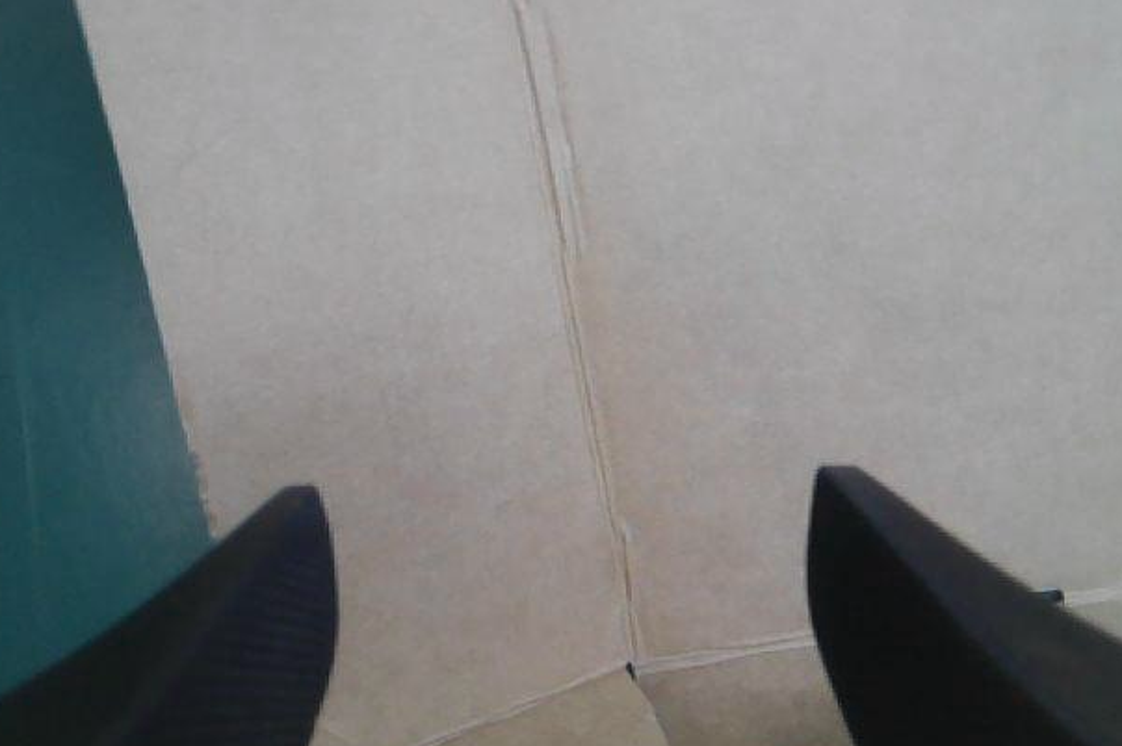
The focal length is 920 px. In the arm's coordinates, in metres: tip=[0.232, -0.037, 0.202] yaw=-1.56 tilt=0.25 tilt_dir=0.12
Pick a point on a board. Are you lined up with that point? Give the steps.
Board: at (567, 257)
Where the gripper would land: (577, 362)
Error right in the picture ~ -0.002 m
Error up in the picture ~ 0.029 m
Picture right, in the arm's axes = (cos(yaw), sin(yaw)) = (cos(-1.56), sin(-1.56)) = (0.011, -1.000)
Picture up, in the arm's axes = (-sin(yaw), cos(yaw)) = (1.000, 0.011)
Move = error right * picture right + error up * picture up = -0.002 * (0.011, -1.000) + 0.029 * (1.000, 0.011) = (0.029, 0.002) m
New position = tip + move = (0.232, -0.037) + (0.029, 0.002) = (0.261, -0.035) m
Length of the move = sqrt(0.029**2 + 0.002**2) = 0.029 m
Lined up (within 0.02 m)? 0.029 >= 0.02, so no
